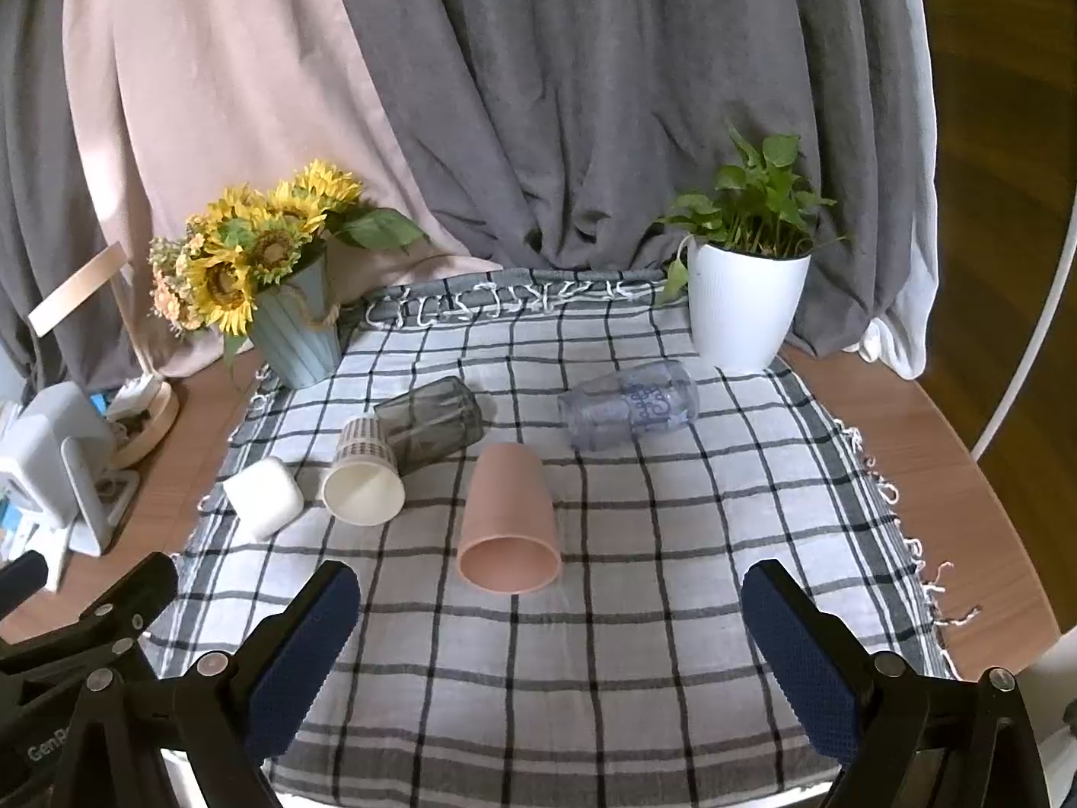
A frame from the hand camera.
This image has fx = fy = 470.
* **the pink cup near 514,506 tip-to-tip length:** 5 inches.
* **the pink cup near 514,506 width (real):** 3 inches.
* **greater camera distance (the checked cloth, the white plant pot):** The white plant pot.
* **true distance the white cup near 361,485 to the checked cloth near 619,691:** 11 inches.
